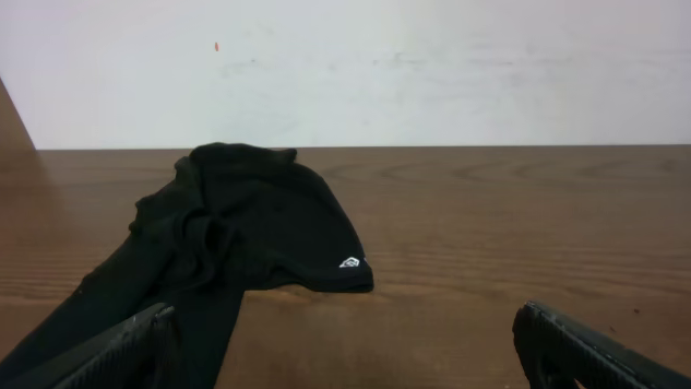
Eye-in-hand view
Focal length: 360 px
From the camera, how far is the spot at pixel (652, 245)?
38.4 centimetres
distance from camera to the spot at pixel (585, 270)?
35.1 centimetres
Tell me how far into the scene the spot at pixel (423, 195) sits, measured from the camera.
48.2 centimetres
